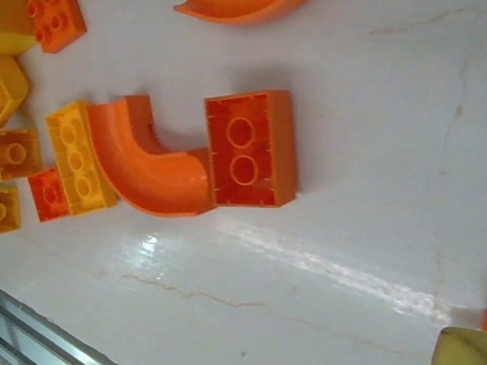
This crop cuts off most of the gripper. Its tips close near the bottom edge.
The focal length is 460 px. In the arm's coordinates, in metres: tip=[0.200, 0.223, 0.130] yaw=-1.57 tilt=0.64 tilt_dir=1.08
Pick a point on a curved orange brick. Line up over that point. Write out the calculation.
Curved orange brick: pixel (163, 181)
Spot straight below the gripper: (362, 224)
Offset right in the picture ~ -0.098 m
Offset up in the picture ~ 0.010 m
Picture right, in the arm's axes = (cos(yaw), sin(yaw)) = (cos(-1.57), sin(-1.57)) = (0.001, -1.000)
Picture up, in the arm's axes = (-sin(yaw), cos(yaw)) = (1.000, 0.001)
Move = offset right * picture right + offset up * picture up = -0.098 * (0.001, -1.000) + 0.010 * (1.000, 0.001) = (0.010, 0.098) m
Goal = tip + move = (0.200, 0.223) + (0.010, 0.098) = (0.210, 0.321) m
Distance to move = sqrt(0.010**2 + 0.098**2) = 0.099 m
Lined up before the move (within 0.02 m)? 0.099 >= 0.02, so no
